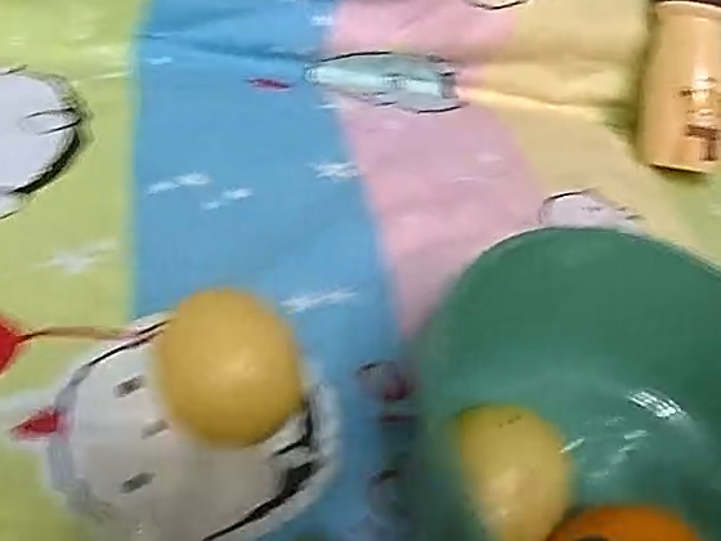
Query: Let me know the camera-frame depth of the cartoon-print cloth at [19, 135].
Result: The picture puts the cartoon-print cloth at [19, 135] at a depth of 38 centimetres.
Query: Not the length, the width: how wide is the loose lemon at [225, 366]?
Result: The real-world width of the loose lemon at [225, 366] is close to 5 centimetres.
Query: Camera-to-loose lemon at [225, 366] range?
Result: Seen from the camera, the loose lemon at [225, 366] lies at a depth of 26 centimetres.
